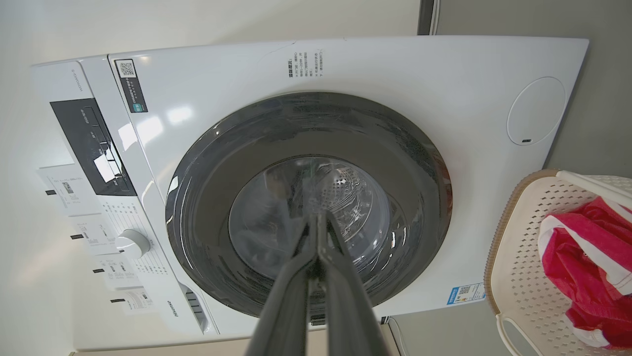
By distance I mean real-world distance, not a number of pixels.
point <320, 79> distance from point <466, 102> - 21 cm
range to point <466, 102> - 34 cm
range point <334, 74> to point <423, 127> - 15 cm
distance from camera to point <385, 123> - 31 cm
